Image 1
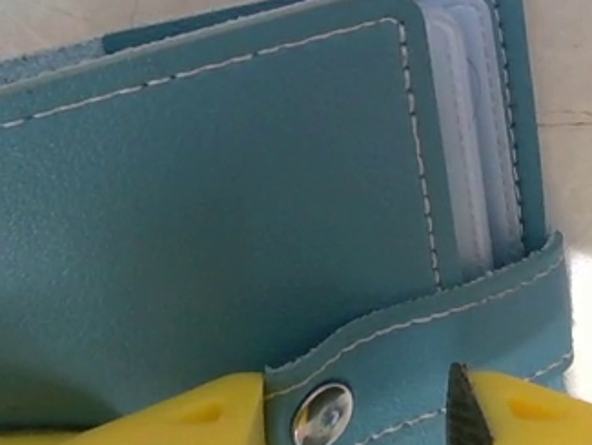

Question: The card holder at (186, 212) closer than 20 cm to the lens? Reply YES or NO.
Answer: YES

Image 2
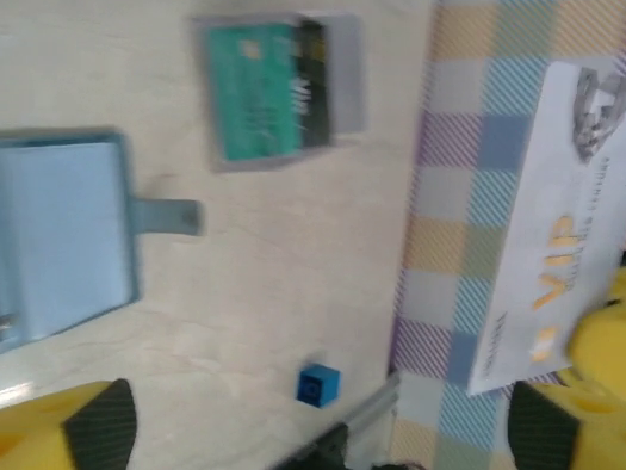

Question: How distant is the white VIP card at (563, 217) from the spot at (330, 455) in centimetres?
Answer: roughly 53.9 cm

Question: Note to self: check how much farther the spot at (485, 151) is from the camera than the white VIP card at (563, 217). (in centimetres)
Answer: roughly 62.2 cm

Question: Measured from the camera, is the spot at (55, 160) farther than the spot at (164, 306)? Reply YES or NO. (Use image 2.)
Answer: NO

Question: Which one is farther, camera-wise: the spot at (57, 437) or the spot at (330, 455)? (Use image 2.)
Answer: the spot at (330, 455)

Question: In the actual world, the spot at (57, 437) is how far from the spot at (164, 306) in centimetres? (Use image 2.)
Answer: roughly 26.5 cm

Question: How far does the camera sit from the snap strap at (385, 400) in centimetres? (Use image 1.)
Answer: roughly 10.0 cm

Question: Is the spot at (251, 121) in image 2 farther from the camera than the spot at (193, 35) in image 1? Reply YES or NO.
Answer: YES

